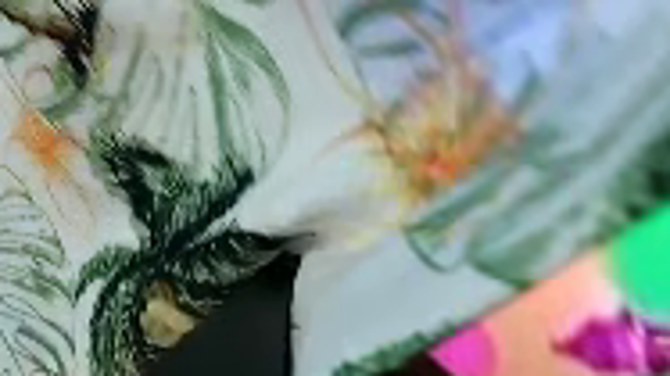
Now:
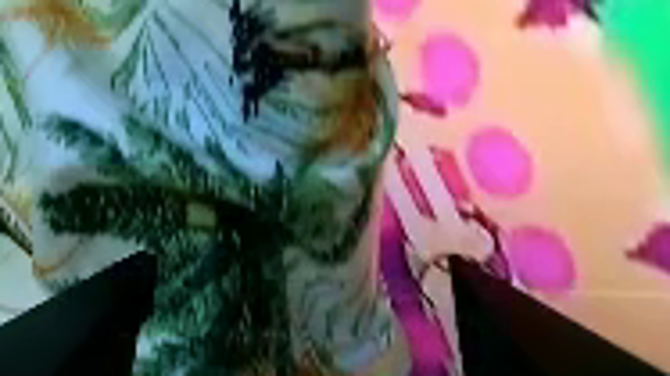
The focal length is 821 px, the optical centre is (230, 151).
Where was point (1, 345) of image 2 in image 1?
on the gripper
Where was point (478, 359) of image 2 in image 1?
on the gripper
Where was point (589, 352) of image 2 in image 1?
on the gripper
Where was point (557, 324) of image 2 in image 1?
on the gripper
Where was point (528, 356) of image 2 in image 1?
on the gripper
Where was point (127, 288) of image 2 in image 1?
on the gripper
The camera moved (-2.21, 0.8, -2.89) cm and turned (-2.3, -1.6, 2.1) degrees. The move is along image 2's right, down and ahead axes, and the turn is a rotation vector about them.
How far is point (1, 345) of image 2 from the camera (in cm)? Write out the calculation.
Match in image 1: it moves with the camera, so can't triangulate
Depth by eye ≈ 12.1 cm
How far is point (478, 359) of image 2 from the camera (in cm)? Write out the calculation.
Match in image 1: it moves with the camera, so can't triangulate
Depth by eye ≈ 14.6 cm
